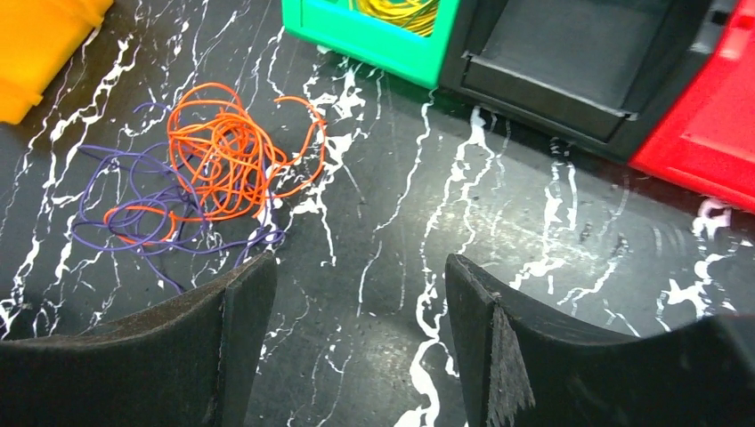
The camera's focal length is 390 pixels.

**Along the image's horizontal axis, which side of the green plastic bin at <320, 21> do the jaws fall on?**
right

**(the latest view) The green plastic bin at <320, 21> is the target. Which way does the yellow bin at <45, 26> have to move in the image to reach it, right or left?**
right

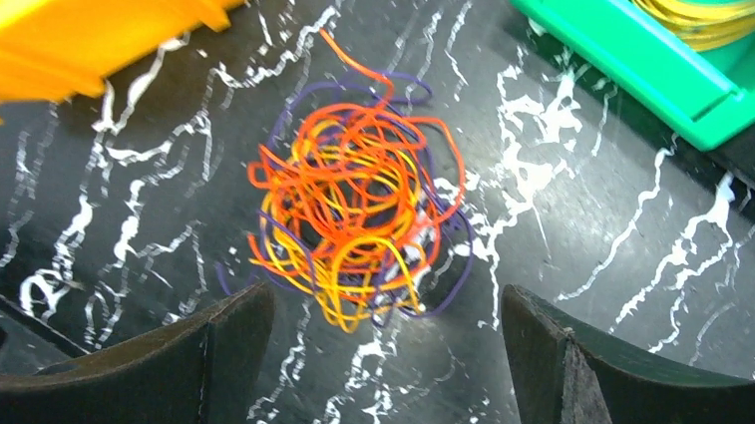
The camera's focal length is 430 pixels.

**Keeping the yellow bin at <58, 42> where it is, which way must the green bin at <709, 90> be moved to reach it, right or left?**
left

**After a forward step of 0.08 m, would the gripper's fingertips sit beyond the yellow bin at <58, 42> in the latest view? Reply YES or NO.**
NO

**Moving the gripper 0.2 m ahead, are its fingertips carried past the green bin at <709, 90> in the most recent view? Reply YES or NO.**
YES

